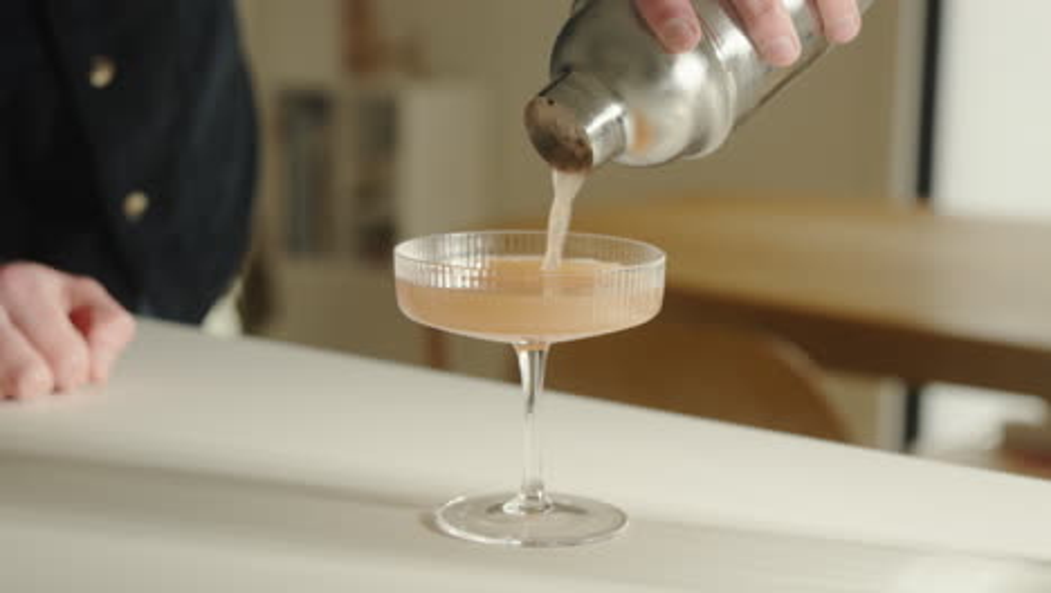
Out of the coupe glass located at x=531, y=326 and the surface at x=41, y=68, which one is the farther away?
surface at x=41, y=68
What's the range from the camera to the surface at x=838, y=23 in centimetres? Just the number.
116.3
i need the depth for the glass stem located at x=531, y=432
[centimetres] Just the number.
109.9
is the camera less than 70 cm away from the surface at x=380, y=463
no
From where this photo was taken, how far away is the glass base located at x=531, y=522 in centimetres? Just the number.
108.7
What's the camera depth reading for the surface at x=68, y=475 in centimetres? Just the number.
114.0
